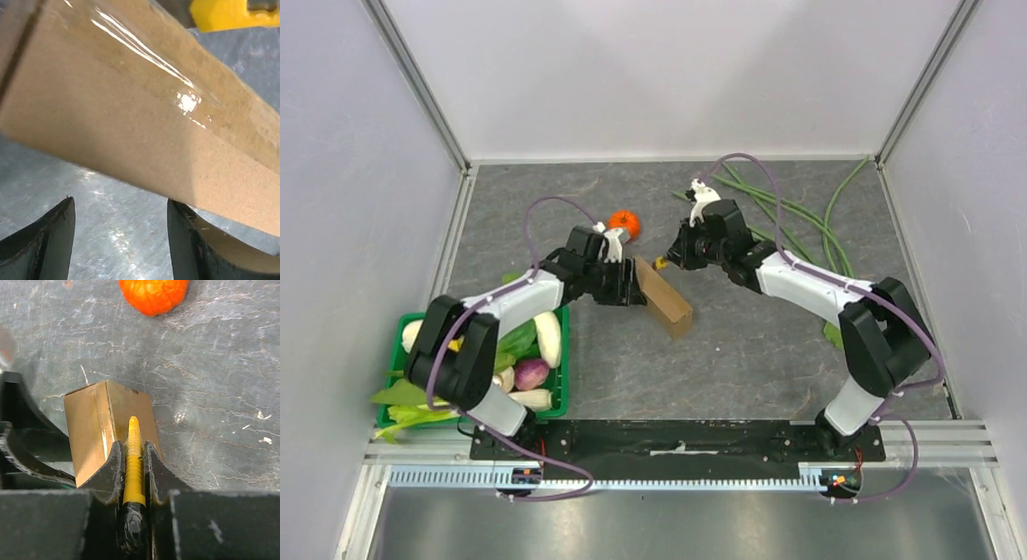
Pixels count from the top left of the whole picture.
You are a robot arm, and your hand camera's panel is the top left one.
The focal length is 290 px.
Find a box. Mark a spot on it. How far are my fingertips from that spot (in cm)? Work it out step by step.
Where the fingertips would meet: at (120, 205), depth ≈ 14.9 cm
Box: at (157, 115), depth ≈ 9.1 cm
Forward = object depth - fingertip depth = 9.1 - 14.9 = -5.8 cm
Right of the fingertips ≈ 1.3 cm
Down from the fingertips ≈ -3.6 cm
Straight-line distance = √(forward² + right² + down²) = √((-5.8)² + 1.3² + (-3.6)²) = 6.9 cm
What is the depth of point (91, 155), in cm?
8.4
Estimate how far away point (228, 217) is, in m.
0.13
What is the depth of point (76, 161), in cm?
8.3
